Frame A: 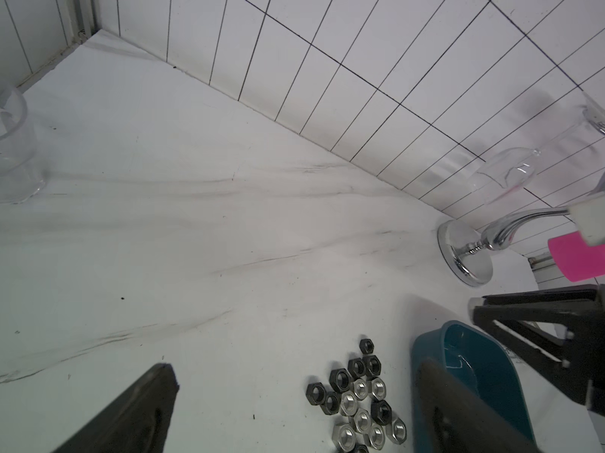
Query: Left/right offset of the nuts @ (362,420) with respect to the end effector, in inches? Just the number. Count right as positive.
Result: +3.8
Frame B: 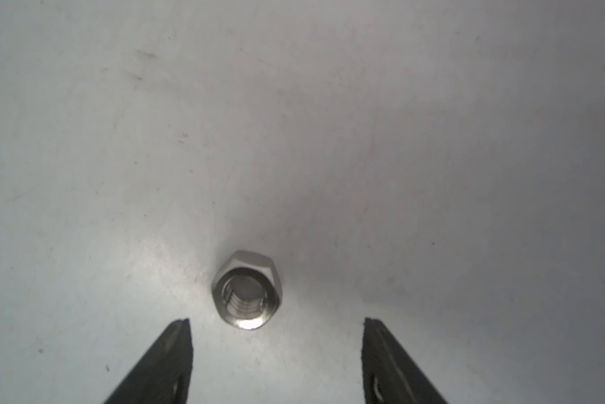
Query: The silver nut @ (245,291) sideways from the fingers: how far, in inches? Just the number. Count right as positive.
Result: -0.5
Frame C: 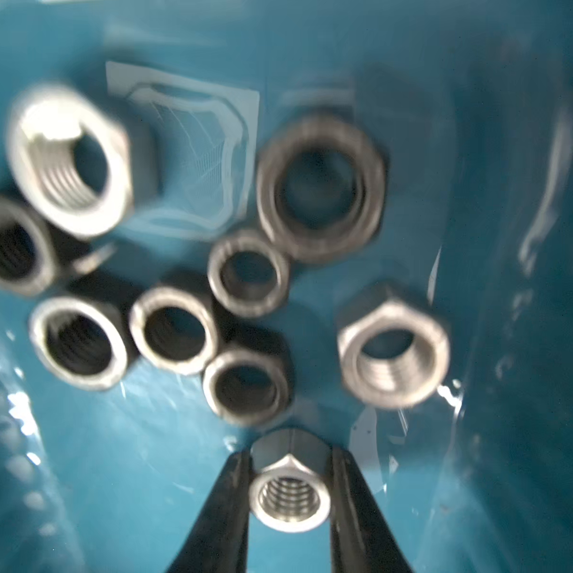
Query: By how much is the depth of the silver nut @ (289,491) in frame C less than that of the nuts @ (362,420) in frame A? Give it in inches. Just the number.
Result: 8.8
